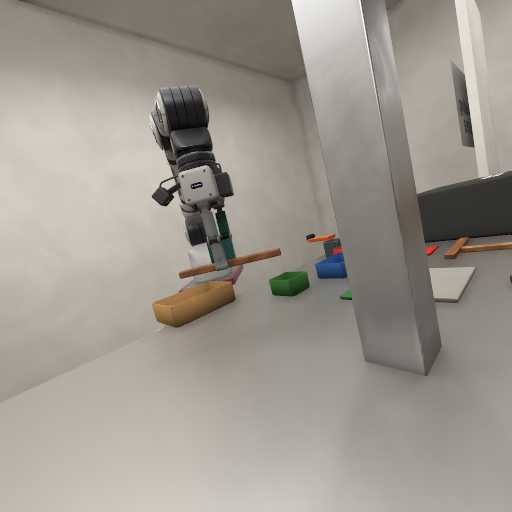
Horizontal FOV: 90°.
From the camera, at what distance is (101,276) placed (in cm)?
170.2

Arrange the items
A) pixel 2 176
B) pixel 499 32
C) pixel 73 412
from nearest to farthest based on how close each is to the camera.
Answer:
pixel 73 412
pixel 2 176
pixel 499 32

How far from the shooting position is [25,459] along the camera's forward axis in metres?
0.259

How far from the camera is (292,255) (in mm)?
2990

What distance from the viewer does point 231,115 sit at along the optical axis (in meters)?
2.537

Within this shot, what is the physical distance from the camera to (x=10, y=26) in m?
1.491

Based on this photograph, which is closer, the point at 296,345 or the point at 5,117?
the point at 296,345

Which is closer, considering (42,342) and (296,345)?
(296,345)

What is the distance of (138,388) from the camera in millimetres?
342

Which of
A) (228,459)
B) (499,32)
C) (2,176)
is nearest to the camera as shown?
(228,459)

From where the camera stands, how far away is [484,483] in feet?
0.480

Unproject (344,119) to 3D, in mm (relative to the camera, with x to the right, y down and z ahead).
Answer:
(80, -124, 233)

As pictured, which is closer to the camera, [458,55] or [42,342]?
[42,342]

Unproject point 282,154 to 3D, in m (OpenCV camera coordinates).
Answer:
(0.311, -1.191, 3.003)

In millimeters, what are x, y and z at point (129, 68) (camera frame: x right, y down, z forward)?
(-949, -1406, 1919)

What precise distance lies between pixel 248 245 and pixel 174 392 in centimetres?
226.4

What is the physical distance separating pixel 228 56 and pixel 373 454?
3.084m

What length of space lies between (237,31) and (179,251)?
192.9 cm

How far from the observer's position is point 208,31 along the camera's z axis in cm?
209.8

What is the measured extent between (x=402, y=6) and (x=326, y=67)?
3.153 meters

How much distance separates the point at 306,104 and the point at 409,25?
3.835ft

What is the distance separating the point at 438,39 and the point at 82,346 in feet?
11.838

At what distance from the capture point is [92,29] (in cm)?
177.3
